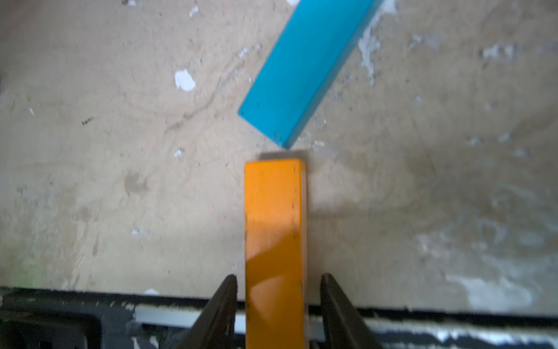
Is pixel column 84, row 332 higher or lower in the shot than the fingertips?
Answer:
Lower.
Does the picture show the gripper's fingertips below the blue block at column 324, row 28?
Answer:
Yes.
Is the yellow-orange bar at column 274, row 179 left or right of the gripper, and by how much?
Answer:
0.2cm left.
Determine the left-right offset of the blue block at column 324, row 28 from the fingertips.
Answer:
2.0cm right.
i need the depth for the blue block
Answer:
8.5cm.
